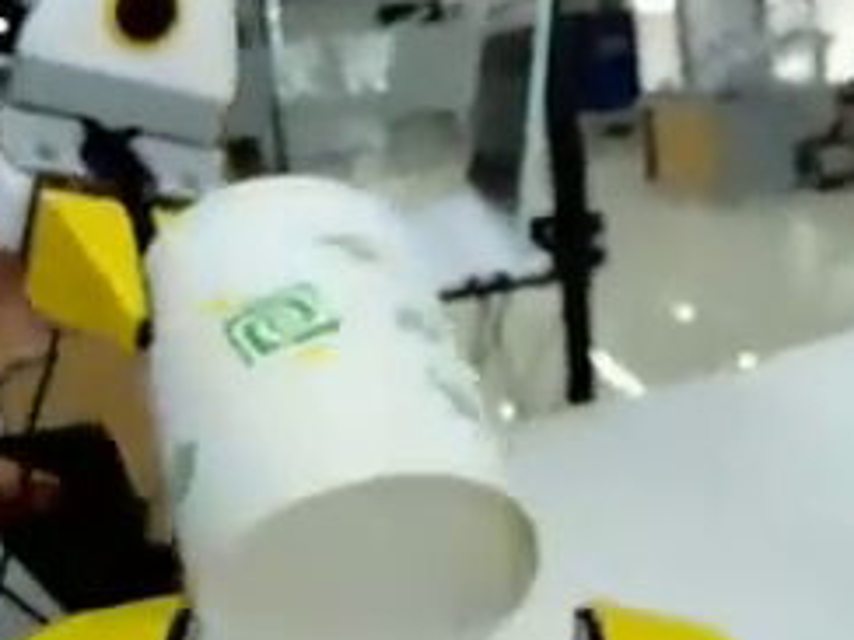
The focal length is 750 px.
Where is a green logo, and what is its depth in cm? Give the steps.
Position in the image: (278, 326)
Edge pixels: (227, 342), (325, 305)
Span in pixels = √((325 - 227)² + (342 - 305)²) = 105 px
Physical span ≈ 1.7 cm
Distance = focal length × physical span / span in pixels = 750 × 1.7 / 105 = 12.1 cm
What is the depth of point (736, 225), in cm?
443.6
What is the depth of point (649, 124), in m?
5.137
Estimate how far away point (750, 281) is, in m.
3.480
